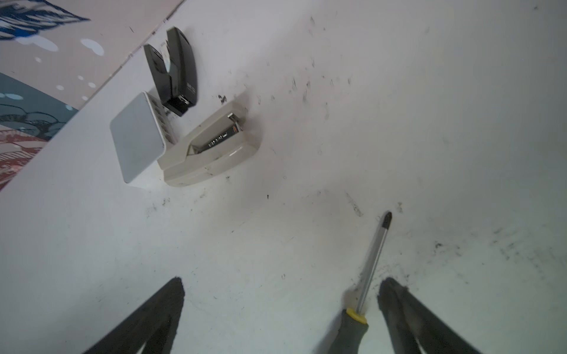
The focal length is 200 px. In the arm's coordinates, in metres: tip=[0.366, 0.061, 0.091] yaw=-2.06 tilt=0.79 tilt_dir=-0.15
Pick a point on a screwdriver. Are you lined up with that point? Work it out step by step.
Screwdriver: at (353, 328)
Going straight down, the gripper lands at: (313, 264)
Offset right in the picture ≈ 0.028 m
Offset up in the picture ≈ -0.036 m
Picture right, in the arm's axes = (cos(yaw), sin(yaw)) = (cos(-2.06), sin(-2.06)) = (-0.470, -0.883)
Picture up, in the arm's axes = (-sin(yaw), cos(yaw)) = (0.883, -0.470)
Move = offset right × picture right + offset up × picture up = 0.028 × (-0.470, -0.883) + (-0.036) × (0.883, -0.470) = (-0.045, -0.008) m
New position = tip + move = (0.366, 0.061) + (-0.045, -0.008) = (0.321, 0.053) m
Length of the move = √((-0.045)² + (-0.008)²) = 0.046 m
Lined up (within 0.02 m)? 0.046 ≥ 0.02, so no
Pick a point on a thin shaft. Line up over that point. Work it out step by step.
Thin shaft: at (384, 223)
Going straight down, the gripper lands at: (313, 264)
Offset right in the picture ≈ 0.059 m
Offset up in the picture ≈ 0.032 m
Picture right, in the arm's axes = (cos(yaw), sin(yaw)) = (cos(-2.06), sin(-2.06)) = (-0.470, -0.883)
Picture up, in the arm's axes = (-sin(yaw), cos(yaw)) = (0.883, -0.470)
Move = offset right × picture right + offset up × picture up = 0.059 × (-0.470, -0.883) + 0.032 × (0.883, -0.470) = (0.001, -0.067) m
New position = tip + move = (0.366, 0.061) + (0.001, -0.067) = (0.367, -0.006) m
Length of the move = √(0.001² + (-0.067)²) = 0.067 m
Lined up before moving (within 0.02 m)? 0.067 ≥ 0.02, so no
